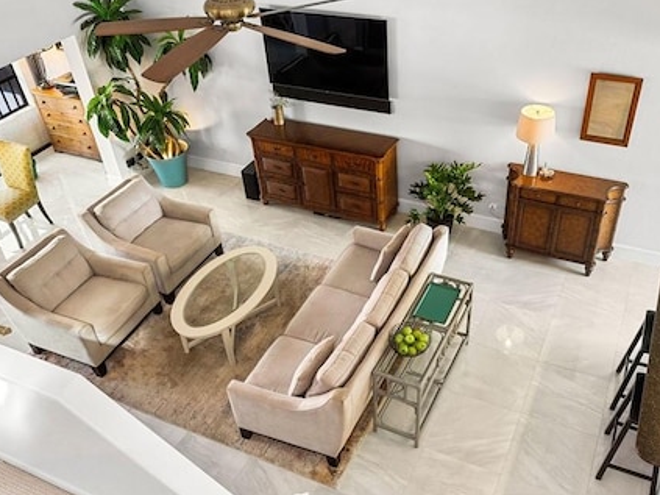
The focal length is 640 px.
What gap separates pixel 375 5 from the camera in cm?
562

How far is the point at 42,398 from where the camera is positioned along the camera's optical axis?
307 centimetres

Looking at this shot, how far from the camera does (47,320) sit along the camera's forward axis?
16.4 ft

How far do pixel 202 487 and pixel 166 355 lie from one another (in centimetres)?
247

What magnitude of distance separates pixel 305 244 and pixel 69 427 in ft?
12.0

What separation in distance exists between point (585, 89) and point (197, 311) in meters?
3.81

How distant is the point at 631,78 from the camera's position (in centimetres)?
492

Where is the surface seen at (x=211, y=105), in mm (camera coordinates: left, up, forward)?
(1317, 1586, 7258)

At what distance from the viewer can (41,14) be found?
6216 mm

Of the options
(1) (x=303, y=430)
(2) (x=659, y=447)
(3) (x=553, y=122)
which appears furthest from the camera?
(3) (x=553, y=122)

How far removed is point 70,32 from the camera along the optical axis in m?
6.61

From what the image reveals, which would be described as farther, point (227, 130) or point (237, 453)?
point (227, 130)

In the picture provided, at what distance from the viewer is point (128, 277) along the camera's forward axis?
5.51 metres

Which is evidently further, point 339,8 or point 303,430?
point 339,8

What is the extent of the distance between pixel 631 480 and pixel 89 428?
11.1 ft

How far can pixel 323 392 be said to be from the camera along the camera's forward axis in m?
4.08

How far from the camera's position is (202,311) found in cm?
573

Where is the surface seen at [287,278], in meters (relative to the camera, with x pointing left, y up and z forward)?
(0.39, -0.30, 6.07)

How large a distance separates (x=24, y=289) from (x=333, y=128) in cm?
321

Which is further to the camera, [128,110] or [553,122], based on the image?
[128,110]

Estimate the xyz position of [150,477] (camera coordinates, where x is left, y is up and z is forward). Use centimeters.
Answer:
(82, -106, 298)

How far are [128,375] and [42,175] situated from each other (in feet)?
13.0

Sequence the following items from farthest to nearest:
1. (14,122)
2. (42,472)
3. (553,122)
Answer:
1. (14,122)
2. (553,122)
3. (42,472)
